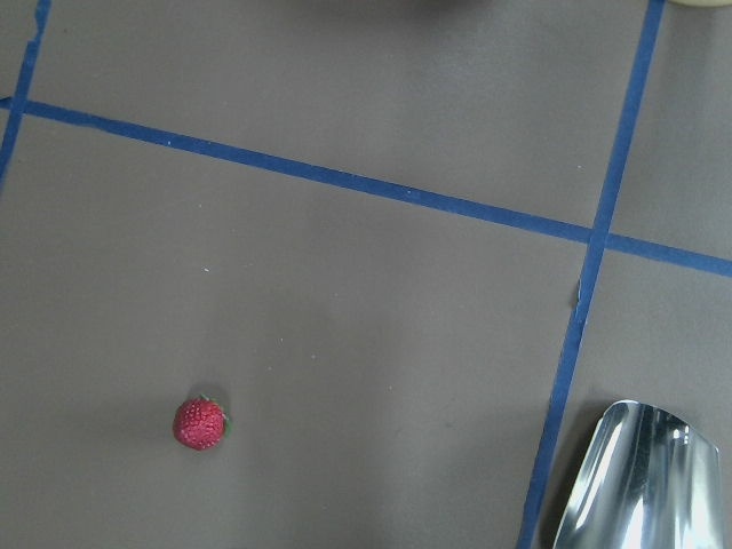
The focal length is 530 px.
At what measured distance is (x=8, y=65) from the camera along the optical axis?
1.195 ft

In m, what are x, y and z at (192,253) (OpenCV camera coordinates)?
(-0.116, -0.013, 0.351)

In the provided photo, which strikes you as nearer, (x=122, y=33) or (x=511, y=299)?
(x=511, y=299)

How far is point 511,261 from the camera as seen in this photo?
335mm

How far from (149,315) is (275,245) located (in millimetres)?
97

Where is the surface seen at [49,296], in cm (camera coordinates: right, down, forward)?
(-21.5, 1.6, 35.8)

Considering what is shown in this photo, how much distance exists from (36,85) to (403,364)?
314 millimetres

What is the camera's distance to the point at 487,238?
336 millimetres

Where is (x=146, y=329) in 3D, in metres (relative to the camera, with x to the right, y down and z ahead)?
(-0.147, 0.038, 0.352)

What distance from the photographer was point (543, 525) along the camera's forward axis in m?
0.33

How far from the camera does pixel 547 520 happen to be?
1.080ft

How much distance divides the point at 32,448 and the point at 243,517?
0.15 m

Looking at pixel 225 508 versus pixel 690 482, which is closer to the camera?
pixel 690 482

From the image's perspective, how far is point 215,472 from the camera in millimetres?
346

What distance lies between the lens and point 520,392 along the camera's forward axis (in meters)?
0.33

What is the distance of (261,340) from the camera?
346 millimetres

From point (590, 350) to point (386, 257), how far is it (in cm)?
14.0

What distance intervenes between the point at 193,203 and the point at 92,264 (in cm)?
8.1

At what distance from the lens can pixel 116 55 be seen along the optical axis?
35.8 cm

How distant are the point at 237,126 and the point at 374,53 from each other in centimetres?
10.2
